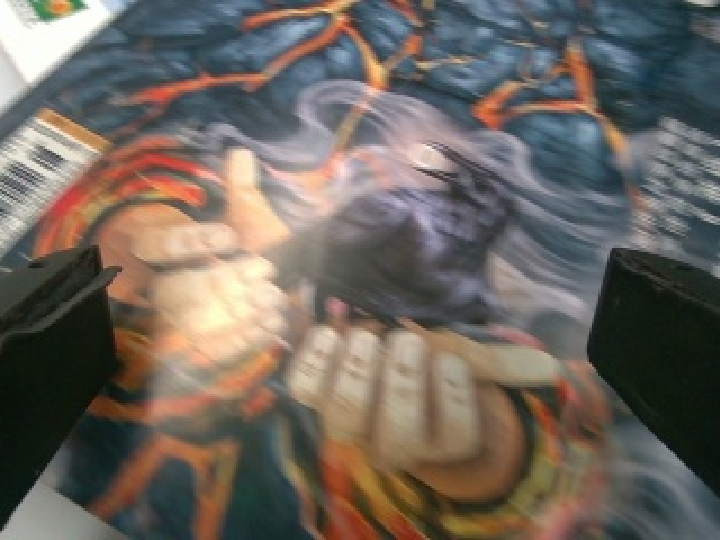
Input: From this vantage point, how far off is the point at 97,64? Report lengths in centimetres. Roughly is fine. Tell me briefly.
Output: About 12 cm from the camera.
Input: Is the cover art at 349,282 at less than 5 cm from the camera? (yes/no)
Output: No
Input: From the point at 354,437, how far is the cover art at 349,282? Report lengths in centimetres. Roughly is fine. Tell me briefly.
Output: Somewhere around 3 cm.
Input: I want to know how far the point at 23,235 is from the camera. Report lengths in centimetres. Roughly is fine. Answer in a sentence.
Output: The camera is 10 cm from the point at 23,235.
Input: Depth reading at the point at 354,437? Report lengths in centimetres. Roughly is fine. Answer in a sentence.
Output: The depth is 9 cm.
